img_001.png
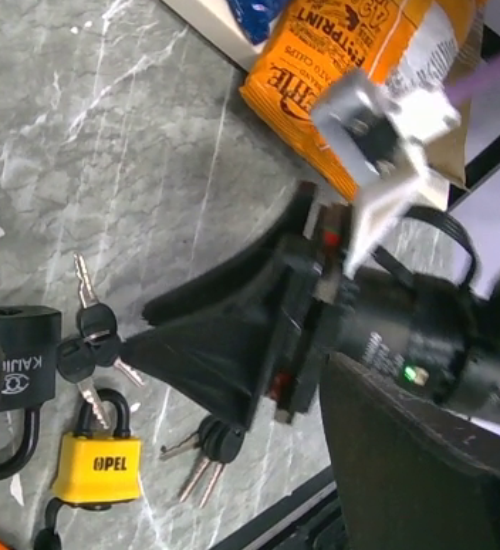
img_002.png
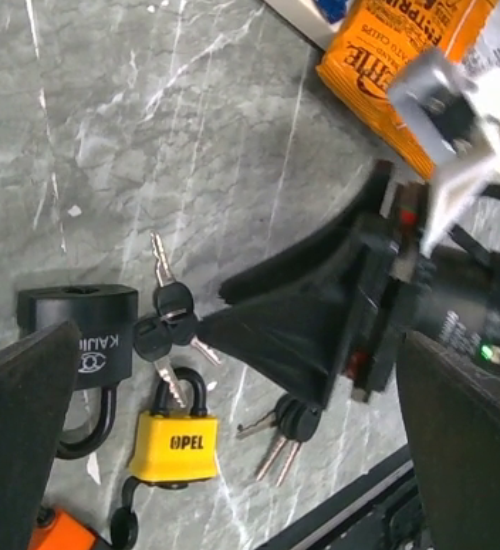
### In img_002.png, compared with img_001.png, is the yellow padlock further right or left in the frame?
right

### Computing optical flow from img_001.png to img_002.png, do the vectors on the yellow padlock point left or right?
right

